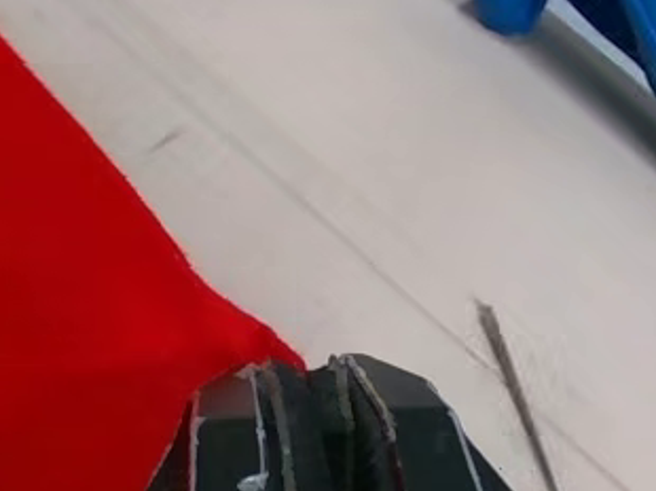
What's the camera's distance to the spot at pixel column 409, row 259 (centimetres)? 23.7 cm
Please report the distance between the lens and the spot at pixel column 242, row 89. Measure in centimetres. 25.0 cm
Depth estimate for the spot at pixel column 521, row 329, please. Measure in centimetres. 24.6 cm
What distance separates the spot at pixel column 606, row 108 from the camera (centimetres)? 48.5 cm
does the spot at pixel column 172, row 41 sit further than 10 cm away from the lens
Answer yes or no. yes
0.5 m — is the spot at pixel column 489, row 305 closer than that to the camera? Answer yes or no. yes
